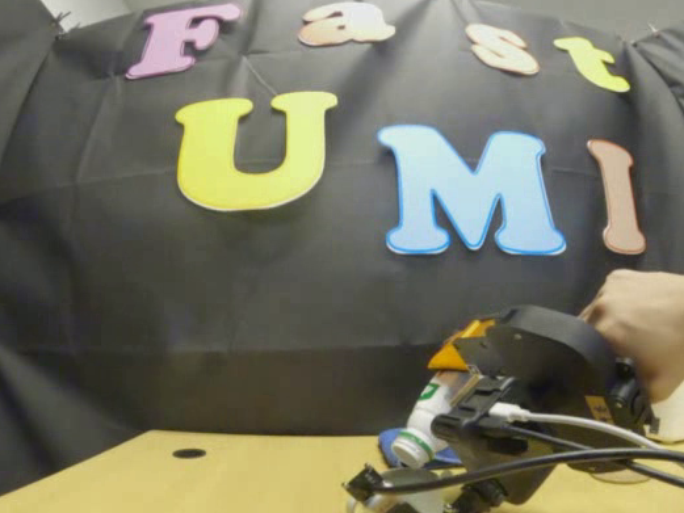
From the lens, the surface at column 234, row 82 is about 34.7 in away.
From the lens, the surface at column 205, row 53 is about 35.8 in away.
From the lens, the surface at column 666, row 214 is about 32.3 in away.
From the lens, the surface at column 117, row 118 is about 32.9 in away.
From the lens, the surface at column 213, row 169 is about 31.7 in away.
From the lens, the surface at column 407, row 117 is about 33.5 in away.
